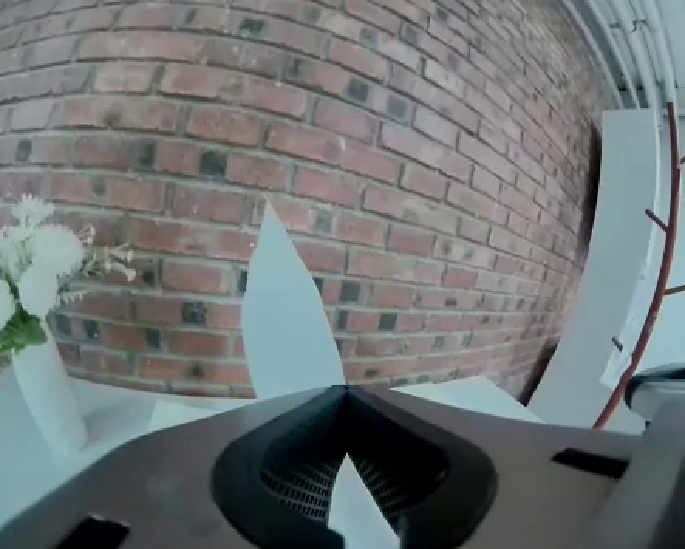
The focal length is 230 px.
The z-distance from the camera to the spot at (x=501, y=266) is 58cm.
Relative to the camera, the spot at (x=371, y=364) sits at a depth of 49cm.
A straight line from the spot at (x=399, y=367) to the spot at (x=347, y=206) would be 39cm long.
